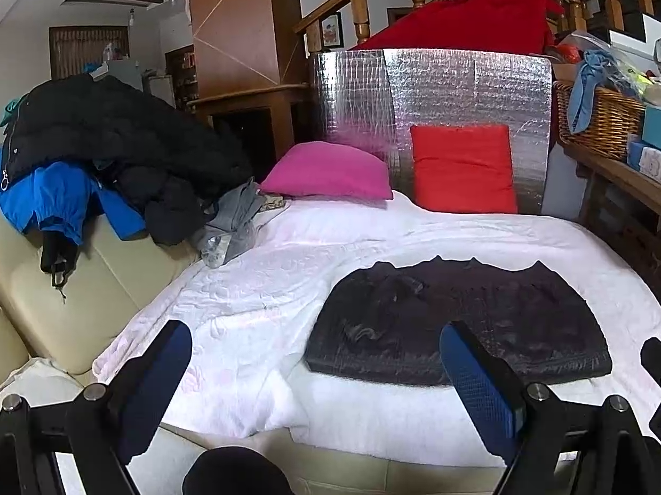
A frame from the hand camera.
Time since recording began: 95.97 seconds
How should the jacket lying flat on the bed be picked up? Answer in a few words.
Grip a fabric edge and lift gently.

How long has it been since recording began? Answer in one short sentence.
It has been 95.97 seconds since recording began.

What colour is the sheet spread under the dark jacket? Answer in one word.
White

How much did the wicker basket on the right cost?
I can't tell the basket's price from a photo.

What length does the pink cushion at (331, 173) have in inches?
14.7

